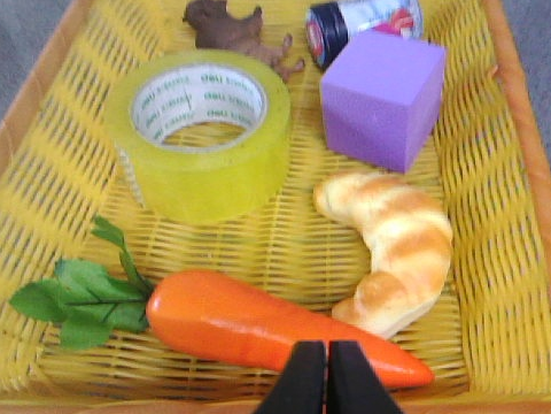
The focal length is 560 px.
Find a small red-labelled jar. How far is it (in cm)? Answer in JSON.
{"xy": [363, 20], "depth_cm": 39.3}
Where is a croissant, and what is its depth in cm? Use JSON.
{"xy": [395, 252], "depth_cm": 29.0}
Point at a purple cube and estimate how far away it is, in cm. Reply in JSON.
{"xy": [383, 97], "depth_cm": 32.7}
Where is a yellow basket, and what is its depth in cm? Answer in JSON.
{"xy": [536, 238], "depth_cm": 26.9}
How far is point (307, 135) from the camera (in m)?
0.391
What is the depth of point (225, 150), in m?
0.315
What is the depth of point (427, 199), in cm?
30.5
